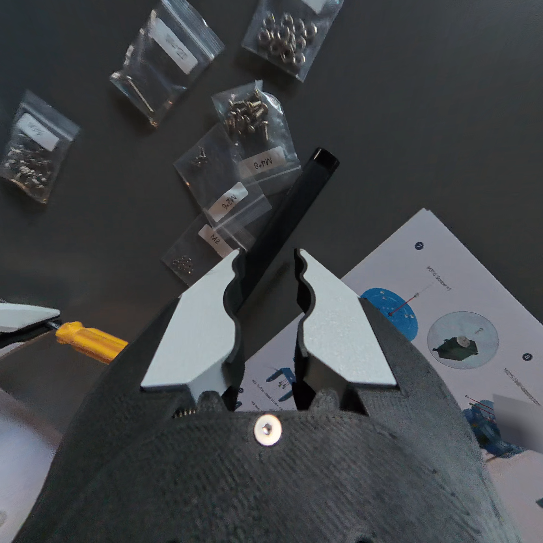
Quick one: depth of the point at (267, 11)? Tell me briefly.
It's roughly 12.5cm from the lens.

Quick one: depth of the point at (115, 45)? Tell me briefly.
It's roughly 13.7cm from the lens.

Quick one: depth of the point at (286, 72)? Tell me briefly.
It's roughly 13.2cm from the lens.

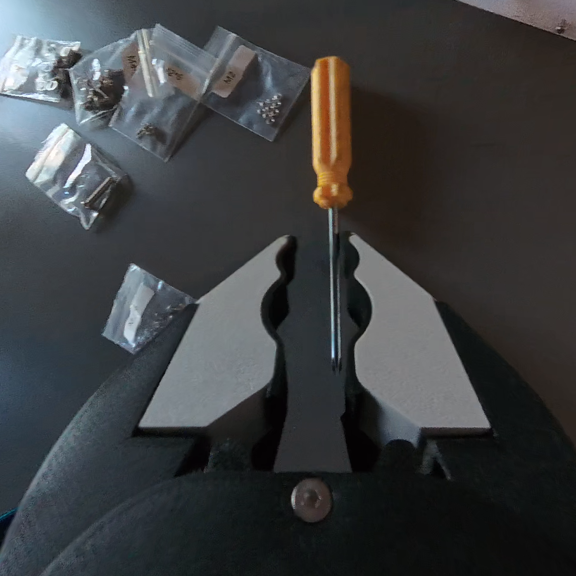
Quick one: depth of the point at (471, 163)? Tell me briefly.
It's roughly 13.7cm from the lens.

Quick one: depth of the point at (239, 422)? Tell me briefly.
It's roughly 7.0cm from the lens.

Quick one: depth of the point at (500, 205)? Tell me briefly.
It's roughly 13.2cm from the lens.

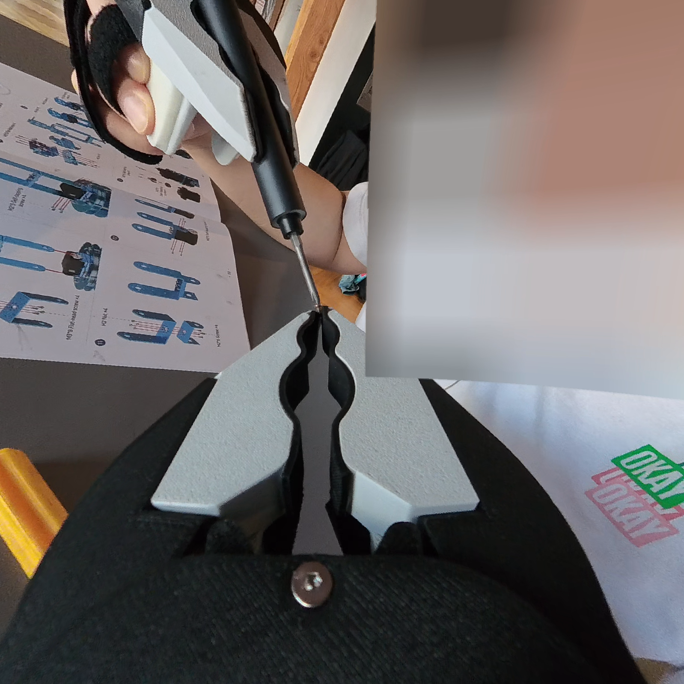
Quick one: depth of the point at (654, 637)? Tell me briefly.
It's roughly 18.3cm from the lens.

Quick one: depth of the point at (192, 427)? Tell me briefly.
It's roughly 7.8cm from the lens.

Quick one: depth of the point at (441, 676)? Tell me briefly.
It's roughly 4.2cm from the lens.

